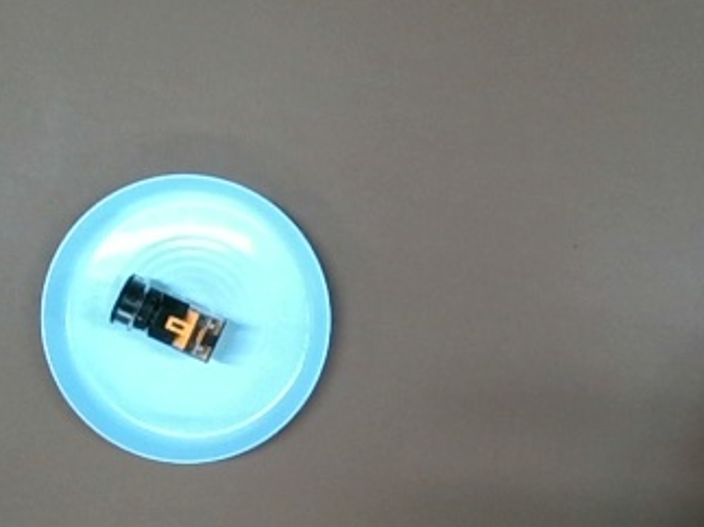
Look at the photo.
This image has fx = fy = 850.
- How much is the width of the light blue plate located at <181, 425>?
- 18.8 centimetres
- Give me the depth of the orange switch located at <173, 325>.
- 52.0 centimetres
